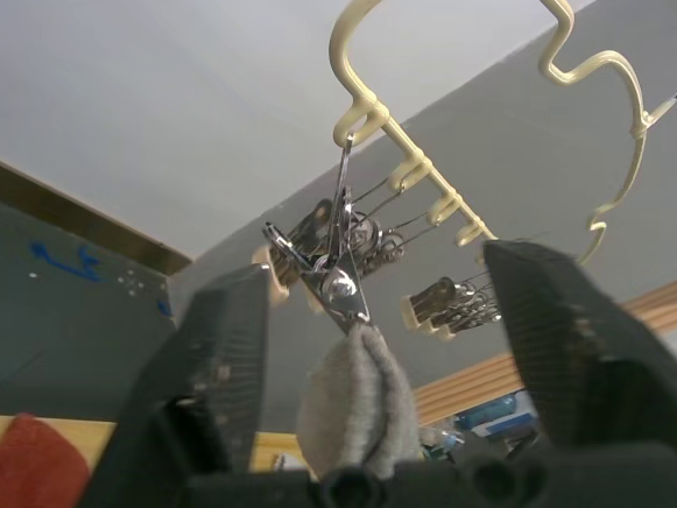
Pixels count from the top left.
Operator: Out of the point at (46, 475) and the point at (206, 409), which one is the farther away?
Robot: the point at (46, 475)
Operator: Tell me the distance between the camera and the point at (418, 502). I need it in inches.
Robot: 2.0 in
Operator: What distance separates the point at (46, 475) from the point at (418, 502) (inches)?
Robot: 11.2 in
Operator: What's the depth of the point at (421, 106) in this frame (inches)?
Robot: 39.5 in
Operator: How much deeper does the point at (434, 410) sit in the image than the point at (194, 346) (inches)?
Robot: 19.0 in
Operator: What's the depth of the point at (649, 339) in this frame (inches)?
Robot: 2.8 in
